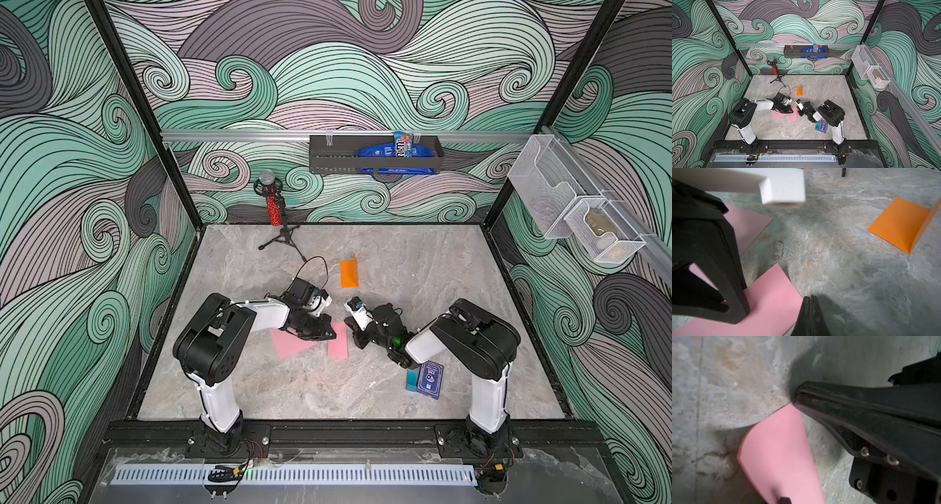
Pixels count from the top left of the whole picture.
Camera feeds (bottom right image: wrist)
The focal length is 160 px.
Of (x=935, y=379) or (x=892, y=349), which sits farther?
(x=892, y=349)

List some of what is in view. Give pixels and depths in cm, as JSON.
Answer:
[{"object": "paper", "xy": [779, 459], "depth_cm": 9.5}]

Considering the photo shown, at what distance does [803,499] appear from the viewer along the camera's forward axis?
4.77 inches

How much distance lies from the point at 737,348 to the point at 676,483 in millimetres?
59

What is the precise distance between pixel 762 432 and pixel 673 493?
0.046 m

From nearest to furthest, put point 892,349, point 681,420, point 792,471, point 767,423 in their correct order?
point 681,420 → point 767,423 → point 792,471 → point 892,349

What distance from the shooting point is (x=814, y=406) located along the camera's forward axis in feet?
0.305

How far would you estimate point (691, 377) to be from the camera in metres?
0.053

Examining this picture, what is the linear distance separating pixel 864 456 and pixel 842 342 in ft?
0.274

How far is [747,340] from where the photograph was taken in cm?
6.8

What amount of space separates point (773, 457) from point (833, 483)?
9.2 cm

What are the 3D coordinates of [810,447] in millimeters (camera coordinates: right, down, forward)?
(2, 20, 121)

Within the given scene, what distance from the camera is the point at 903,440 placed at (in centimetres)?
8.4

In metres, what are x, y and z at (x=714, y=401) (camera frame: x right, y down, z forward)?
(-0.040, -0.008, 0.061)

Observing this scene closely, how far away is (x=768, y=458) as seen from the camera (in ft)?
0.287

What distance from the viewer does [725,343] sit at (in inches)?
2.39

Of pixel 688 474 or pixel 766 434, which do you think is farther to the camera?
pixel 766 434

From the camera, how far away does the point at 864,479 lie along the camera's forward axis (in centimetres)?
13.7
